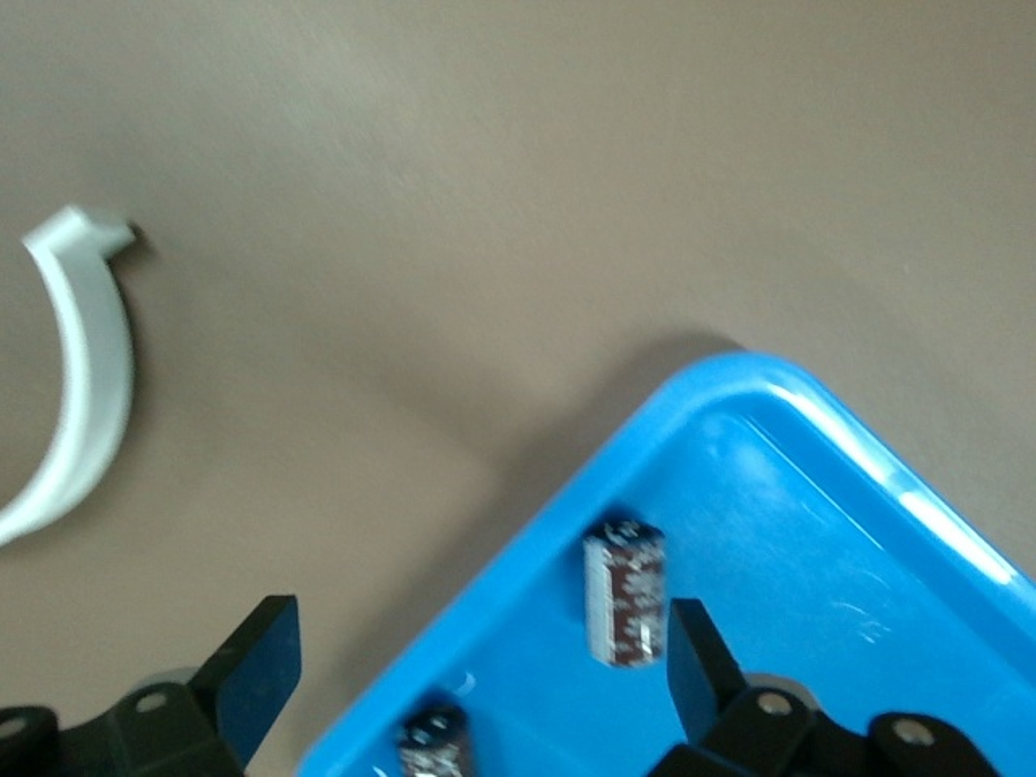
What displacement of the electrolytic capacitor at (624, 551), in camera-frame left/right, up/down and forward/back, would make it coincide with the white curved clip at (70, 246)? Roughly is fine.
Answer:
20 cm left, then 11 cm up, then 1 cm forward.
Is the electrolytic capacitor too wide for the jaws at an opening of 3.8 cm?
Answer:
No.
